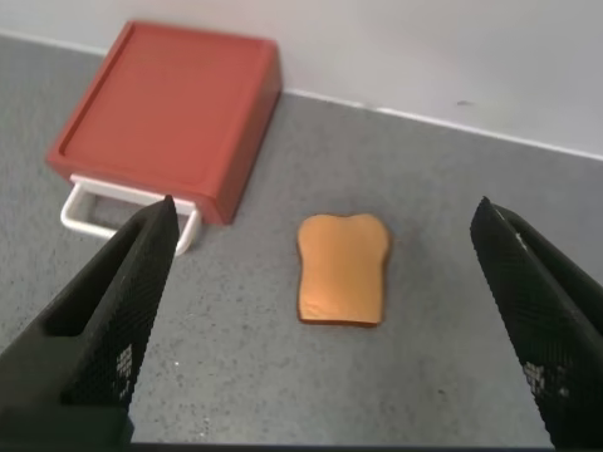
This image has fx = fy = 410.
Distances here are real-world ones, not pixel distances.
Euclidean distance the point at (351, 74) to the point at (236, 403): 0.382 m
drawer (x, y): (171, 113)
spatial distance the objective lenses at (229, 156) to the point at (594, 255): No objective lenses visible
